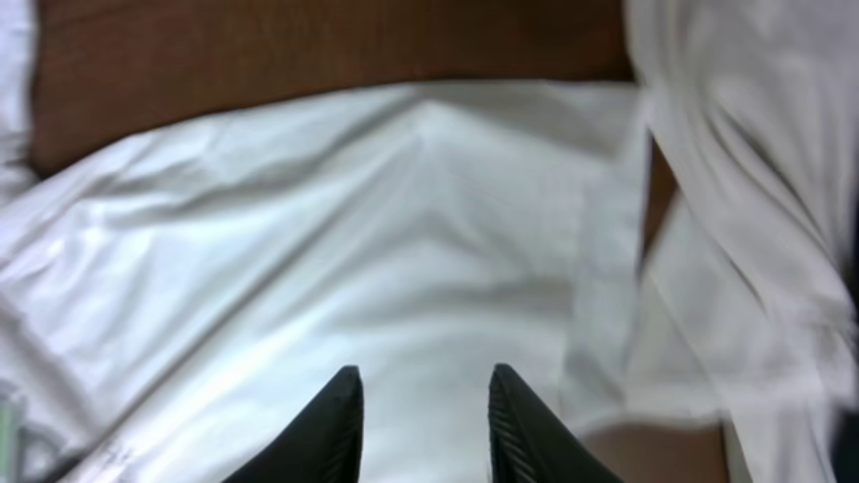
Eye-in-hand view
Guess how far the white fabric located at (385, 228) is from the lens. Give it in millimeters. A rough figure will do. The camera is 225 millimetres from the white fabric located at (385, 228).
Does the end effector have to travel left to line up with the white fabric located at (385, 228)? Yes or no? Yes.
